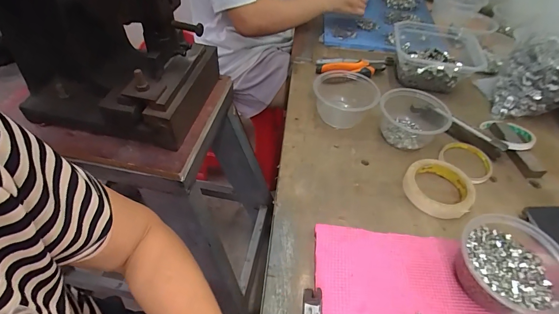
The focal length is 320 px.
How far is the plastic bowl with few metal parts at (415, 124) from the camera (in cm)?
56.0
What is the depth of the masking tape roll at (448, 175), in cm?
48.3
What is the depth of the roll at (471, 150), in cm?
54.5
